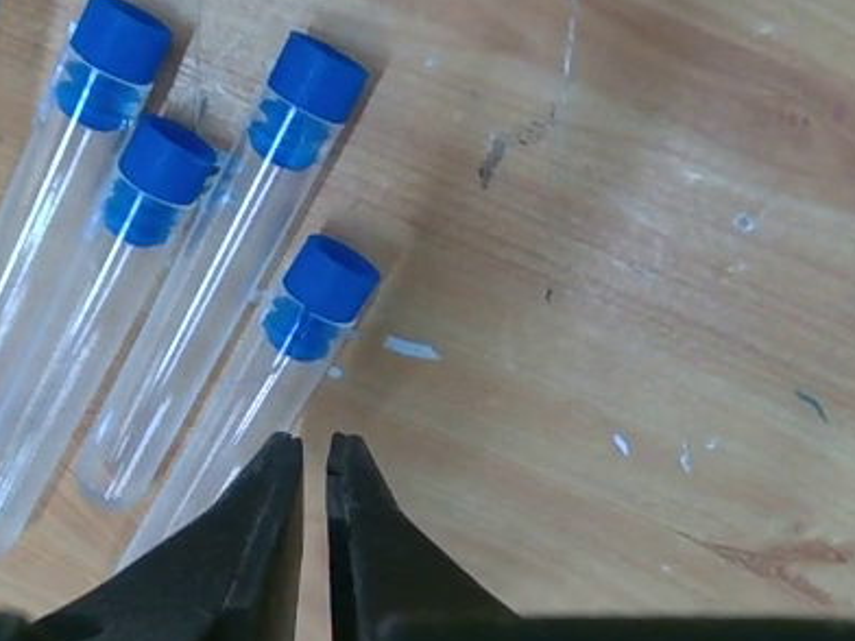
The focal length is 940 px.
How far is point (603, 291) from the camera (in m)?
0.146
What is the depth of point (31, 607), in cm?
17.6
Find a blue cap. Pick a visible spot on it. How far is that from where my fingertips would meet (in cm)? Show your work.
Where the fingertips would meet: at (316, 458), depth ~ 14.9 cm
Blue cap: at (319, 79), depth ~ 13.0 cm
Forward = object depth - fingertip depth = 13.0 - 14.9 = -1.9 cm
Right of the fingertips ~ 0.1 cm
Down from the fingertips ~ -5.5 cm
Total distance = sqrt(forward**2 + right**2 + down**2) = sqrt((-1.9)**2 + 0.1**2 + (-5.5)**2) = 5.8 cm
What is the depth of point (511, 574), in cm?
16.4
